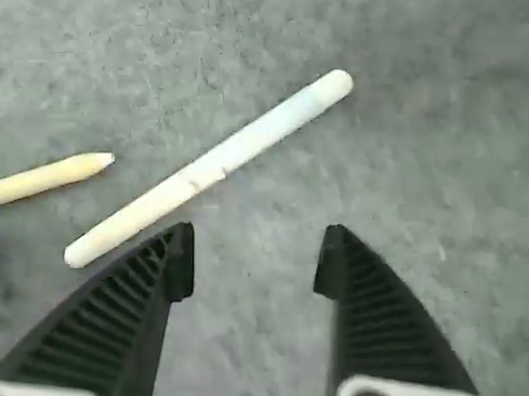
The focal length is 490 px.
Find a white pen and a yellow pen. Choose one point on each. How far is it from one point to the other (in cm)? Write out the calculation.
White pen: pixel (210, 168), depth: about 19.9 cm
Yellow pen: pixel (0, 190), depth: about 22.8 cm
Difference in the image plane: about 10.0 cm
Depth difference = 22.8 - 19.9 = 2.9 cm
Total distance = sqrt(difference in the image plane^2 + depth difference^2) = sqrt(10.0^2 + 2.9^2) = 10.4 cm
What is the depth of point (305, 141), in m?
0.20
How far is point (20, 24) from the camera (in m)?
0.24
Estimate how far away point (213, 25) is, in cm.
21.6
